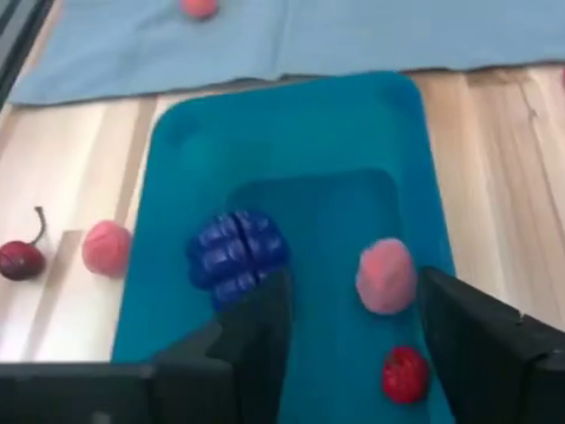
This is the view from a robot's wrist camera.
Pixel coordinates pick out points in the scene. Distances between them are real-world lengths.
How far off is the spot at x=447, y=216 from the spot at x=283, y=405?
About 0.128 meters.
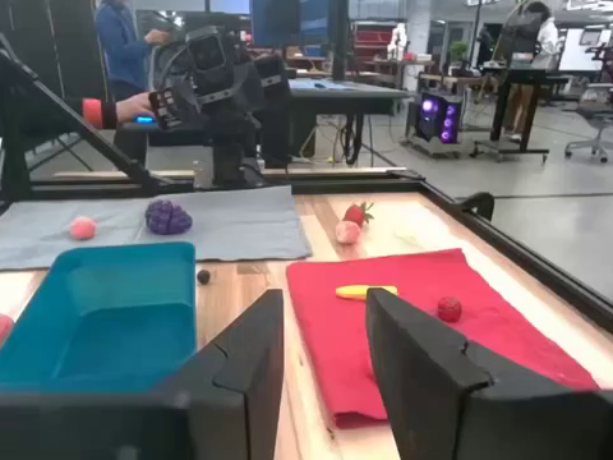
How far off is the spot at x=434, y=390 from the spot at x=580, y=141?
About 5.610 meters.
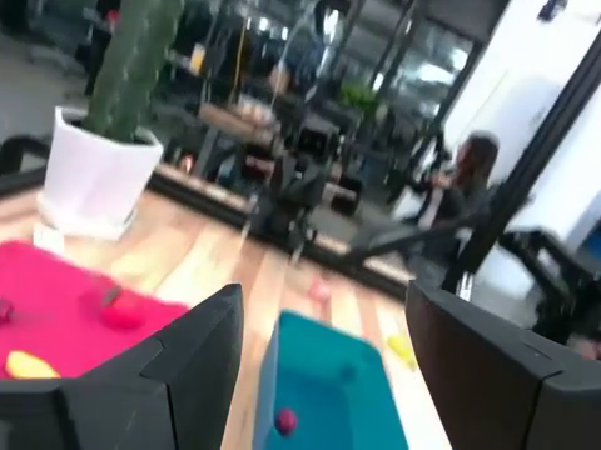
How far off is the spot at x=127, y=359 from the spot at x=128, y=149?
About 0.488 meters.
